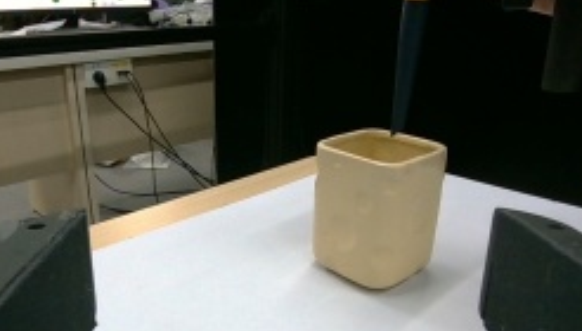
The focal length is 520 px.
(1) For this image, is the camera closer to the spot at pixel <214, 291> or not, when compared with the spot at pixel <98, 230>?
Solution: Yes.
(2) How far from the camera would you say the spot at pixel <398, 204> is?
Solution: About 38.2 centimeters.
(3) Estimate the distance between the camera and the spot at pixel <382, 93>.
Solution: About 140.9 centimeters.
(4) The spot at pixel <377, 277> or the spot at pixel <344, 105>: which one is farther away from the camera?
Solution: The spot at pixel <344, 105>.
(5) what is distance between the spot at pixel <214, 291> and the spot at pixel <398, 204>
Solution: About 16.0 centimeters.
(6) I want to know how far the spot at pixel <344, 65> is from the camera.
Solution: About 146.9 centimeters.
